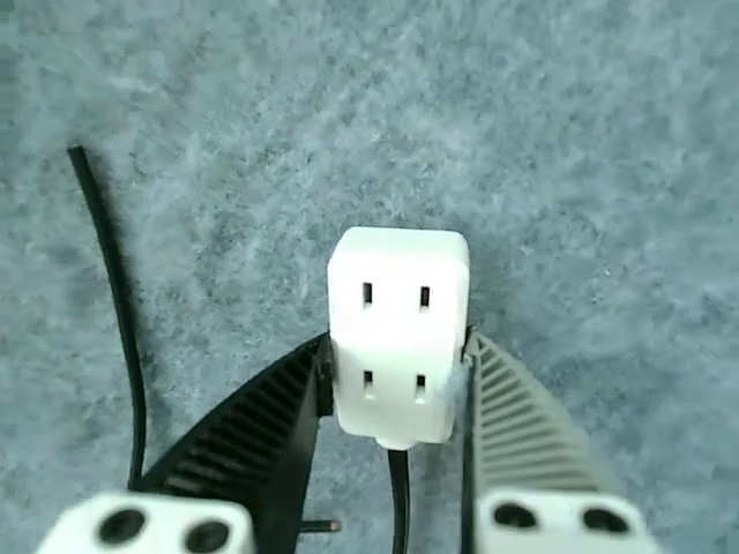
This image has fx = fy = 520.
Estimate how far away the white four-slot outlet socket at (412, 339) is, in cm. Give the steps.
Actual size ≈ 3.0 cm
Edge pixels: (330, 336), (463, 342)
Apparent size = √((463 − 330)² + (342 − 336)²) = 133 px
Distance from the camera = focal length × actual size / apparent size = 520 × 3.0 / 133 = 11.7 cm
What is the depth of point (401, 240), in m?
0.12
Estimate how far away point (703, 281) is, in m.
0.13
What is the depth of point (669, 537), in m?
0.16
